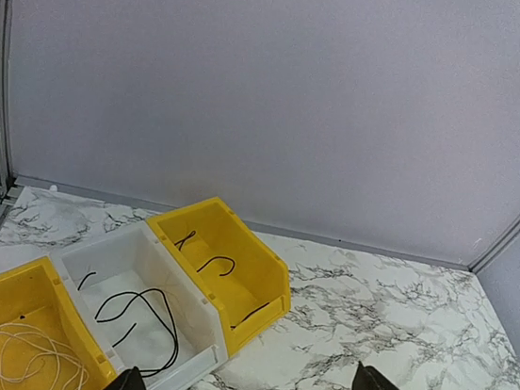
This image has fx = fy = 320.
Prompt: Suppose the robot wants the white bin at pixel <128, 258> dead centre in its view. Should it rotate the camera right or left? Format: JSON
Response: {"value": "left"}

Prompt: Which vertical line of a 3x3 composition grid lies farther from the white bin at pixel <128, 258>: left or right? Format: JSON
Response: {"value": "right"}

